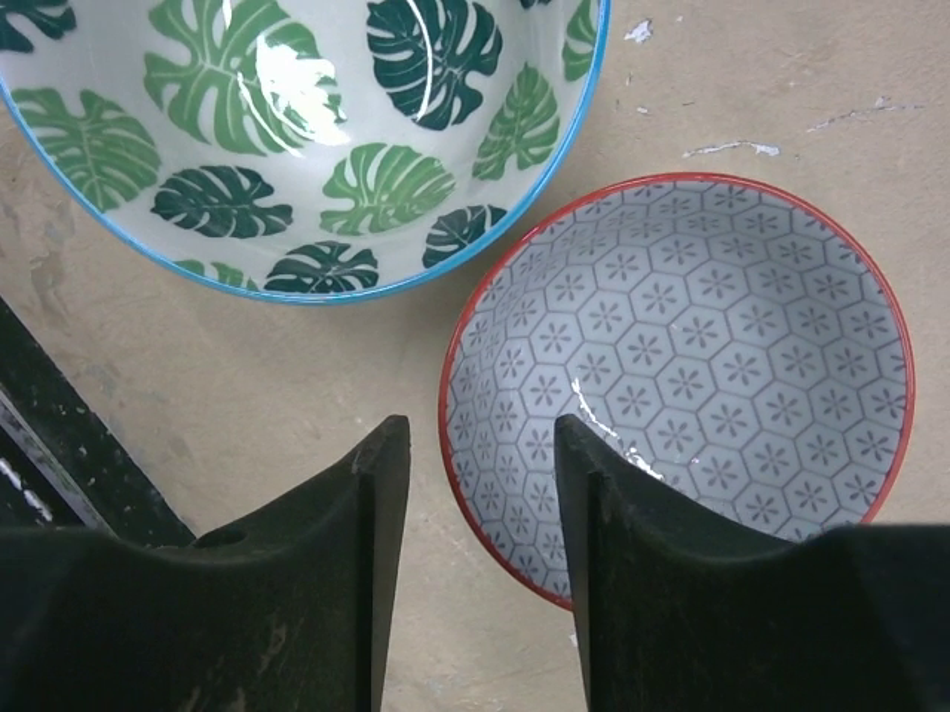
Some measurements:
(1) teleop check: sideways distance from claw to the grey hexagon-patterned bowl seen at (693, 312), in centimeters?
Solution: Approximately 6.2 cm right.
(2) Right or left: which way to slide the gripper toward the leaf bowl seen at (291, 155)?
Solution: For the leaf bowl seen at (291, 155), it's left.
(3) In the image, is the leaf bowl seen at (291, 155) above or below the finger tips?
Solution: In the image, the leaf bowl seen at (291, 155) is above the finger tips.
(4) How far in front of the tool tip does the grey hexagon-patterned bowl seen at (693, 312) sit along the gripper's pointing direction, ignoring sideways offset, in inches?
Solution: It's 1.5 in.
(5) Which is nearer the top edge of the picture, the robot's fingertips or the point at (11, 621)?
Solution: The robot's fingertips are nearer the top of the picture than the point at (11, 621).
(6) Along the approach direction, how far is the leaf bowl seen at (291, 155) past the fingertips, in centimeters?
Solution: It's 6.1 cm.
